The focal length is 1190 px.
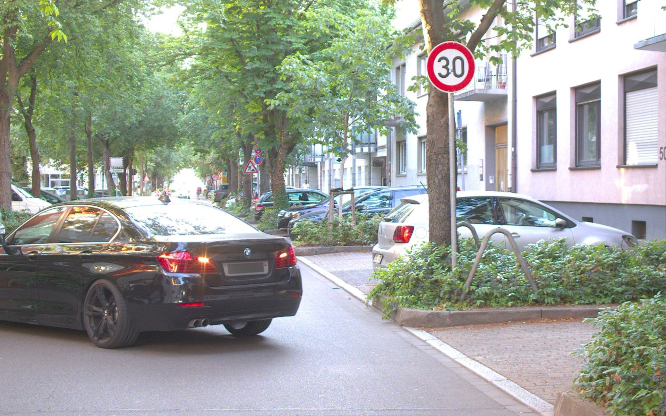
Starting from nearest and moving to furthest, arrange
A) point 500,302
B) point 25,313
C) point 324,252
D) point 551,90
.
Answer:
point 25,313 < point 500,302 < point 324,252 < point 551,90

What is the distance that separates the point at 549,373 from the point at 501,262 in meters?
4.78

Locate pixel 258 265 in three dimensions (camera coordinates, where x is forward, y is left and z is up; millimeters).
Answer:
(11102, 672, -570)

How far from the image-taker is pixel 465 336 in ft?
41.1

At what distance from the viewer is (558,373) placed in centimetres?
983

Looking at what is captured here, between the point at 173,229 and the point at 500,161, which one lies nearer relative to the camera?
the point at 173,229

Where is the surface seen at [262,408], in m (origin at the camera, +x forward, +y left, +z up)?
(8.27, 0.48, -1.41)

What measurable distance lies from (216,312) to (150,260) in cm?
78

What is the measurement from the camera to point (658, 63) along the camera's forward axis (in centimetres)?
2336

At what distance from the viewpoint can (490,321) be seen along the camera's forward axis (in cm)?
1305

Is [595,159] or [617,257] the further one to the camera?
[595,159]

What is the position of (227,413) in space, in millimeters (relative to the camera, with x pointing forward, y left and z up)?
(8107, 702, -1424)

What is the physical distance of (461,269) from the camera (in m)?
14.1

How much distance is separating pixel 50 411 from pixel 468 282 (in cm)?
704

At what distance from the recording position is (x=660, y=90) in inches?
927

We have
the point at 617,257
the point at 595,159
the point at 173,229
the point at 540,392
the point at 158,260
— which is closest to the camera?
the point at 540,392

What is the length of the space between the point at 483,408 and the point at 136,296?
372cm

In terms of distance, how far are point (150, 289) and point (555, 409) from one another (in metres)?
4.12

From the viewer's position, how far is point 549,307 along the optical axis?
13.5 m

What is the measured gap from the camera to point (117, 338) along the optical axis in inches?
442

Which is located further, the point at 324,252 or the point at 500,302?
the point at 324,252

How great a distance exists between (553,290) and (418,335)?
1873 millimetres

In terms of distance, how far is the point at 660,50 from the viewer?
72.3 ft
